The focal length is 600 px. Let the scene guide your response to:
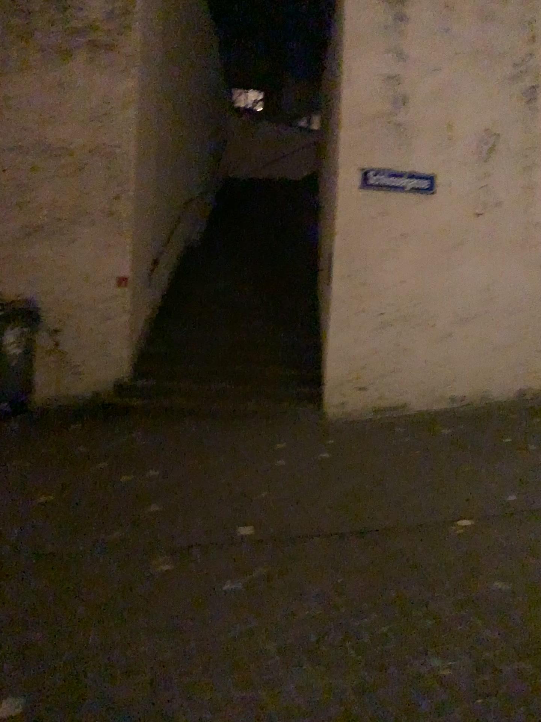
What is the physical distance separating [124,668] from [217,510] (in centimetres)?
179

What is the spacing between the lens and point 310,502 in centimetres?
429

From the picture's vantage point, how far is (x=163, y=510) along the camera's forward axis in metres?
4.10

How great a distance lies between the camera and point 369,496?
14.5ft

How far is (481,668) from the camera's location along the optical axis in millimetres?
2379

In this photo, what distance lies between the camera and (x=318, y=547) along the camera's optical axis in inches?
139

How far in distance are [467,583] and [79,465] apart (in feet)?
10.6

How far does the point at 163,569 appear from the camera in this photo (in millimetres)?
3219

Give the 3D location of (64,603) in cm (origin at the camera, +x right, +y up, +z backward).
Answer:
(-97, -119, -284)

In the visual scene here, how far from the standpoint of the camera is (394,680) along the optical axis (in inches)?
90.0

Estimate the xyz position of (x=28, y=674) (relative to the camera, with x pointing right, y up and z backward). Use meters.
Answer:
(-0.92, -1.23, -2.30)

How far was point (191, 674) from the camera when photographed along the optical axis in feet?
7.60

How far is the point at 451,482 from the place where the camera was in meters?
4.68

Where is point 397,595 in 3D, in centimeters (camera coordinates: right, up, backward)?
(63, -119, -295)

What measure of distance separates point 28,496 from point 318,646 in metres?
2.67
